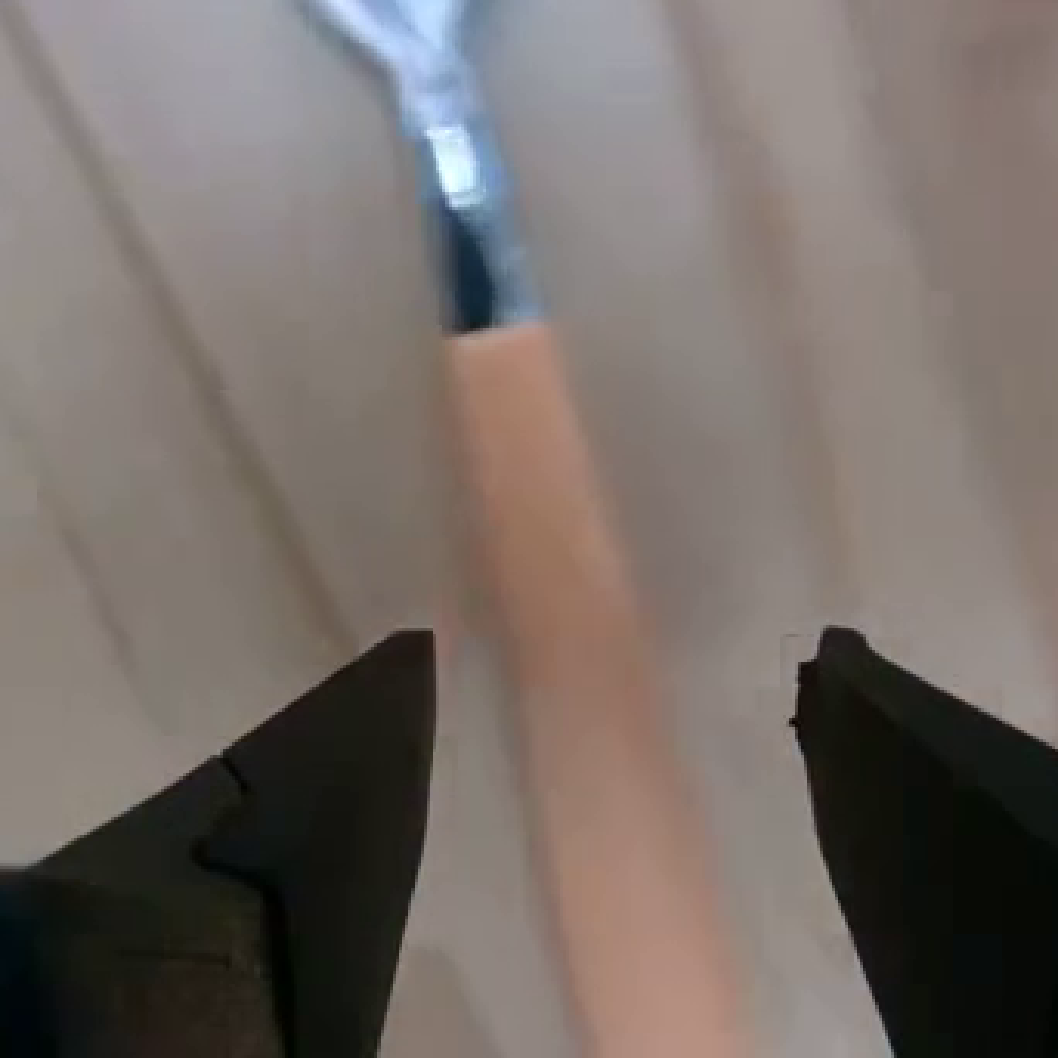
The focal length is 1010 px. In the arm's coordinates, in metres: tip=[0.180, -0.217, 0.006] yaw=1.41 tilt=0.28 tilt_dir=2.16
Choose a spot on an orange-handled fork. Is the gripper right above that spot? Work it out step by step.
Orange-handled fork: pixel (539, 564)
Going straight down, the gripper lands at: (585, 644)
Gap right in the picture ≈ -0.006 m
Gap up in the picture ≈ 0.010 m
Picture right, in the arm's axes = (cos(yaw), sin(yaw)) = (cos(1.41), sin(1.41)) = (0.160, 0.987)
Picture up, in the arm's axes = (-sin(yaw), cos(yaw)) = (-0.987, 0.160)
Move = gap right · picture right + gap up · picture up = -0.006 · (0.160, 0.987) + 0.010 · (-0.987, 0.160) = (-0.011, -0.004) m
Target = tip + move = (0.180, -0.217) + (-0.011, -0.004) = (0.169, -0.221) m
Distance to move = √((-0.011)² + (-0.004)²) = 0.012 m
Lined up (within 0.02 m)? 0.012 < 0.02, so yes
